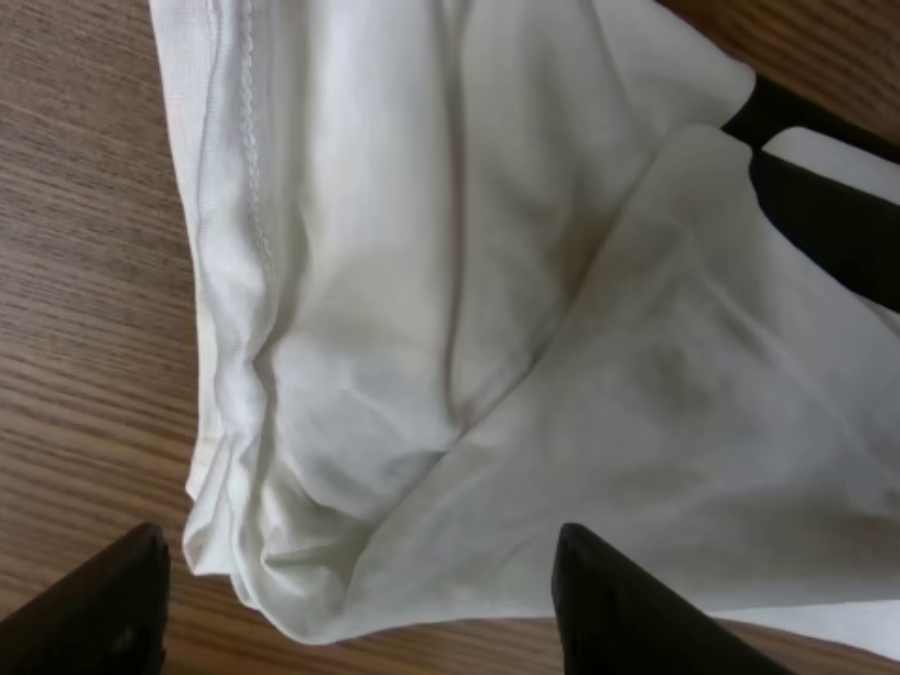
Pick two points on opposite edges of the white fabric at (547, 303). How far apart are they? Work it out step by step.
Actual size ~ 16.4 cm
Endpoints: (197, 324), (839, 286)
Apparent size = sqrt((839 - 197)**2 + (324 - 286)**2) = 643 px
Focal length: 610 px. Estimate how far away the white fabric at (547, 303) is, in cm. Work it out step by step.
Depth = focal length * actual size / apparent size = 610 * 16.4 / 643 = 15.6 cm
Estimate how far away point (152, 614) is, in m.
0.089
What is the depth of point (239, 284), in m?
0.142
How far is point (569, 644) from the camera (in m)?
0.089
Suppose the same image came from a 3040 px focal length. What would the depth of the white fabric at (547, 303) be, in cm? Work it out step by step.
Depth = focal length * actual size / apparent size = 3040 * 16.4 / 643 = 77.5 cm
